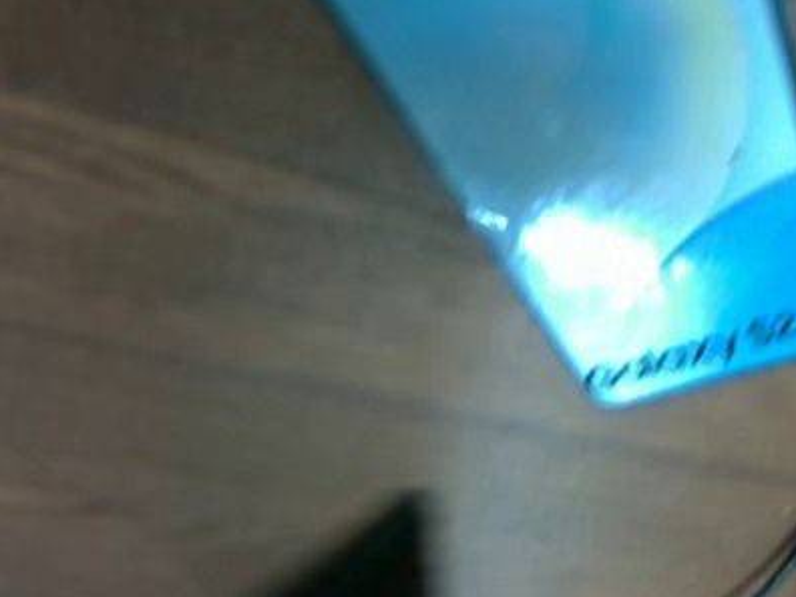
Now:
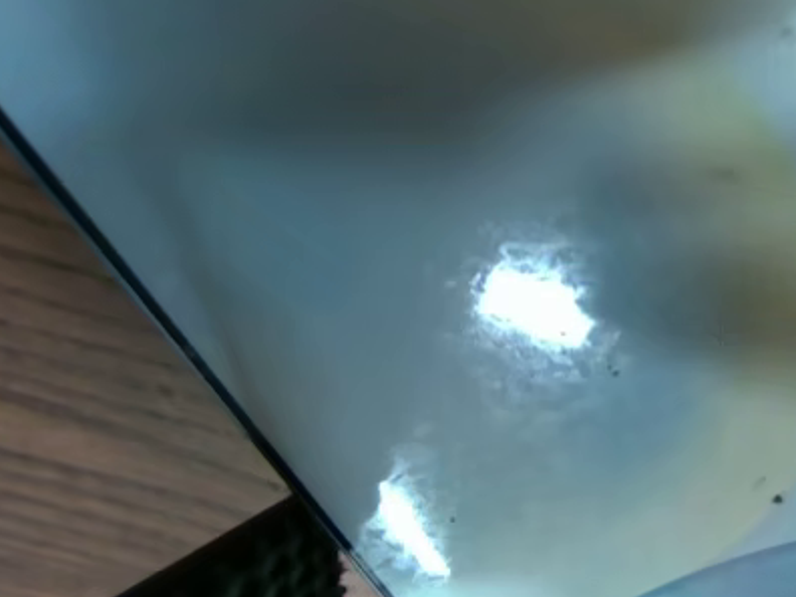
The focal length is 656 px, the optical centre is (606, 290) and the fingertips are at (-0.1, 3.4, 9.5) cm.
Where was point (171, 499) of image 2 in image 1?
[375, 233]
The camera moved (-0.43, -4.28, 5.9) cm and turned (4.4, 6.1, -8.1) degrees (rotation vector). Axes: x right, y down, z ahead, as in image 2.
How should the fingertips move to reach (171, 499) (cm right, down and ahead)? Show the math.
Match in image 1: (375, 233)
Lens distortion: small
With the camera's turn undone = (375, 233) rotated by (-4.4, -6.1, 8.1) degrees = (302, 244)
Parallax in y = 244 − 499 = -255 px
Pixels from centre = 244 − 290 = -46 px
Depth = (focal length × move down − pixels from centre × move ahead) ÷ parallax = (656 × (-4.28) − (-46) × 5.9) ÷ (-255) = (-2807.68 − (-271.4)) ÷ (-255) = -2536.28 ÷ (-255) = 9.9 cm
Right of the camera = (x − centre x) × depth ÷ focal length = (171 − 606) × 9.9 ÷ 656 = -6.6 cm
Down from the camera = (y − centre y) × depth ÷ focal length = (499 − 290) × 9.9 ÷ 656 = 3.2 cm
Offset = (right, down, depth) − fingertips = (-6.6, 3.2, 9.9) − (-0.1, 3.4, 9.5) = (-6.5, -0.2, 0.4) cm
Between the fingers? no
